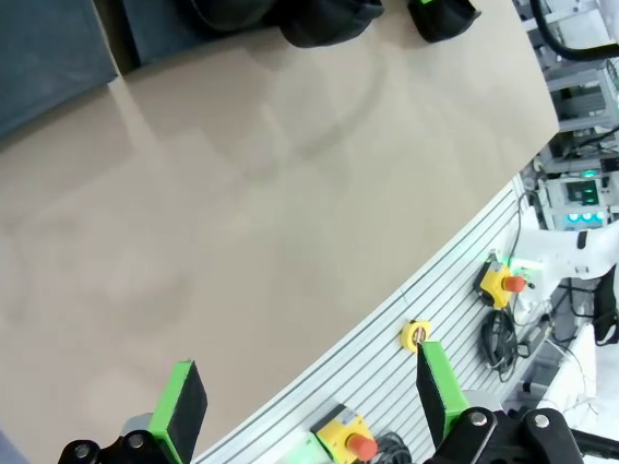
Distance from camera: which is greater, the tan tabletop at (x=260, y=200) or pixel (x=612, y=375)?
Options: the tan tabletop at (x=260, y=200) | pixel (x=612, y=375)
pixel (x=612, y=375)
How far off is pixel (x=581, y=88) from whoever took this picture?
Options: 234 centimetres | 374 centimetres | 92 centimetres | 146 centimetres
234 centimetres
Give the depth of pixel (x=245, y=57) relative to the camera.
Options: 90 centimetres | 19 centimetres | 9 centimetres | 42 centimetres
42 centimetres
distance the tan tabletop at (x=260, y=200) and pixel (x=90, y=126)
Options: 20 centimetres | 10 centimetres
20 centimetres
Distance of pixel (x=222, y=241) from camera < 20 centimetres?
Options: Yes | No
No
